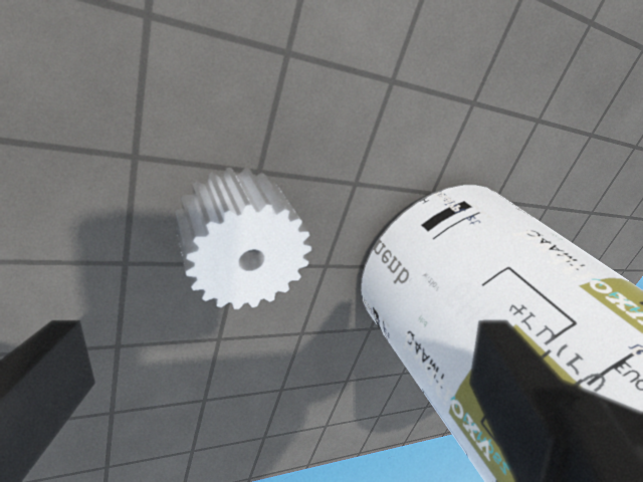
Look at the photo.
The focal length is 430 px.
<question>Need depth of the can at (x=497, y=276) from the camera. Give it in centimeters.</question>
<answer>around 12.6 cm</answer>
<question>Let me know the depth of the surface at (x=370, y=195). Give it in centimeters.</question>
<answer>around 15.5 cm</answer>
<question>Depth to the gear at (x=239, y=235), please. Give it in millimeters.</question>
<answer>around 114 mm</answer>
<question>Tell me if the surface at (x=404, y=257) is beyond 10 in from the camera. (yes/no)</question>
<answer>no</answer>
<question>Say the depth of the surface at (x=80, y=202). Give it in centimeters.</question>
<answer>around 11.7 cm</answer>
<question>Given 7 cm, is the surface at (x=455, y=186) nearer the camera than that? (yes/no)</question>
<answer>no</answer>
